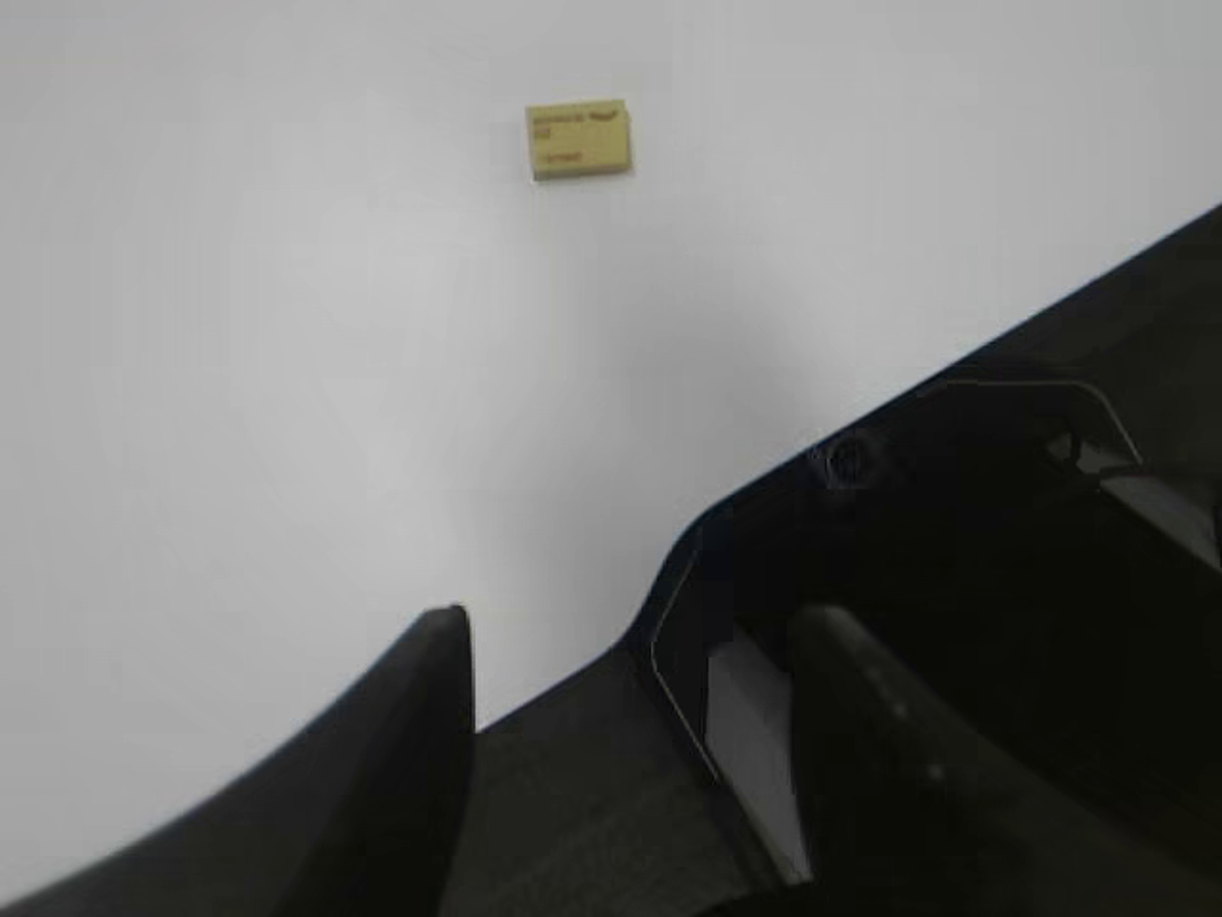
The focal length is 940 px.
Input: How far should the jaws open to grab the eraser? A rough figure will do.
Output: 2 cm.
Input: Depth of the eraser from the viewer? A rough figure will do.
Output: 30 cm.
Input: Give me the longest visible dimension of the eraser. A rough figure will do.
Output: 3 cm.
